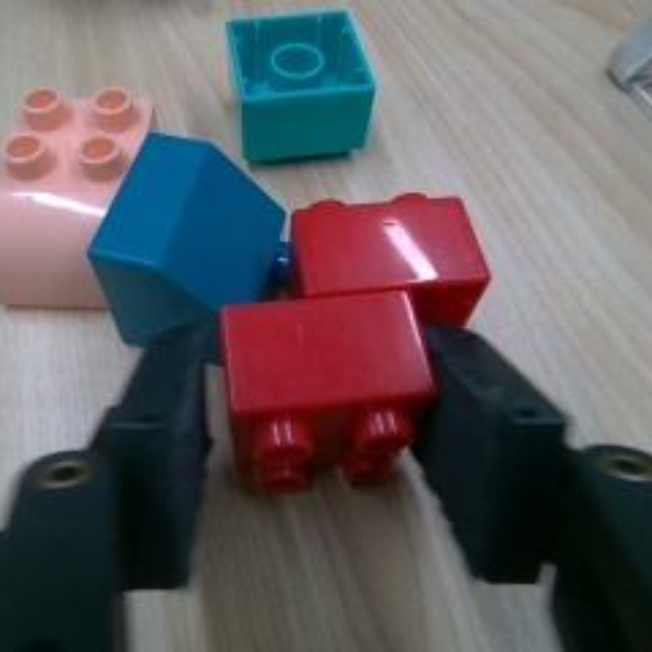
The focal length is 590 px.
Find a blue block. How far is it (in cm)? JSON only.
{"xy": [183, 251], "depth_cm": 10.5}
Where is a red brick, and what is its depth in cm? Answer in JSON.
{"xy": [327, 368], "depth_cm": 9.0}
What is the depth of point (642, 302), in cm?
13.3
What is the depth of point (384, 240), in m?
0.103
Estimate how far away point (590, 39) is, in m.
0.181
